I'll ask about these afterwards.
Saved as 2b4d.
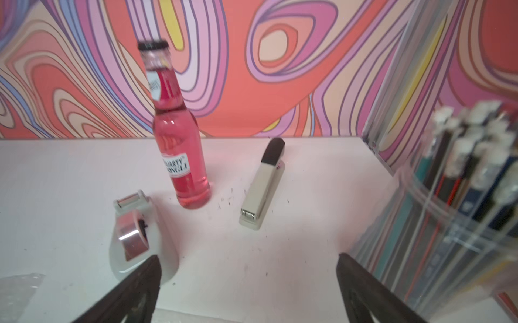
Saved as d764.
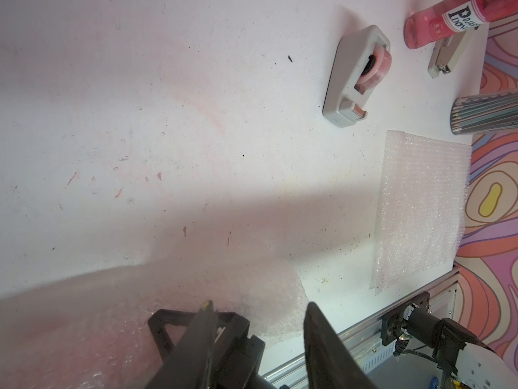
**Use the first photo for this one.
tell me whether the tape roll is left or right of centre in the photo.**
left

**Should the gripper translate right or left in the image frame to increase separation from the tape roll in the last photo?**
left

